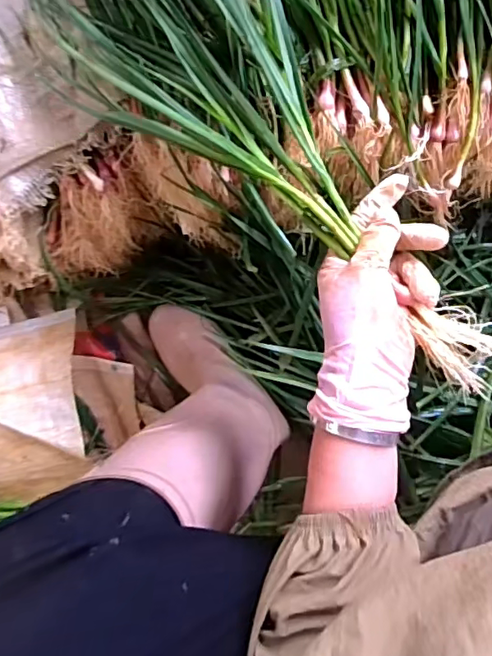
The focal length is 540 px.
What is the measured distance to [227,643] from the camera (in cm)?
37.7

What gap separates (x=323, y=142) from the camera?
471mm

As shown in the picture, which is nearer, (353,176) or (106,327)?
(353,176)

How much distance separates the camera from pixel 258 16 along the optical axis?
17.56 inches

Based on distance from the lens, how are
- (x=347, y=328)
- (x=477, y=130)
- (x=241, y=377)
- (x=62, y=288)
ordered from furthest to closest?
(x=62, y=288)
(x=241, y=377)
(x=477, y=130)
(x=347, y=328)

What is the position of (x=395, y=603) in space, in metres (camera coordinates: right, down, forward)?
(0.070, 0.121, 0.264)

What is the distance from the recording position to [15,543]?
37.5 centimetres

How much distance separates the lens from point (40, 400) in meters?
0.758

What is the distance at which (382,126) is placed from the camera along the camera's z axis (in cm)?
45.6

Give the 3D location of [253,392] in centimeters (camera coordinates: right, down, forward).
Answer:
(1.3, 6.9, 67.5)

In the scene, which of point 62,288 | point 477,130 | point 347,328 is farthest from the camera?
point 62,288

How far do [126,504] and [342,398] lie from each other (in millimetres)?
177

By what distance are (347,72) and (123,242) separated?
0.321m

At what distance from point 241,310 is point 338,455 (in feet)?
1.230

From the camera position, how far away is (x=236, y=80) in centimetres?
47.4

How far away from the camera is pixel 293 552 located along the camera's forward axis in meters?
0.363

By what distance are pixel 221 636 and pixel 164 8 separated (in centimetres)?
48.5

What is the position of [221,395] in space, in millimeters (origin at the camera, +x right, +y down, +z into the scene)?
(-23, 68, 638)

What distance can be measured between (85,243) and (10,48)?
0.739ft

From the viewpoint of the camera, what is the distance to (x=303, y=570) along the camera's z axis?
35.6 centimetres

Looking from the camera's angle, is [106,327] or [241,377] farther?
[106,327]

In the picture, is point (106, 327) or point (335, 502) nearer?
point (335, 502)

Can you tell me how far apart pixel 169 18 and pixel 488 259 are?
456mm
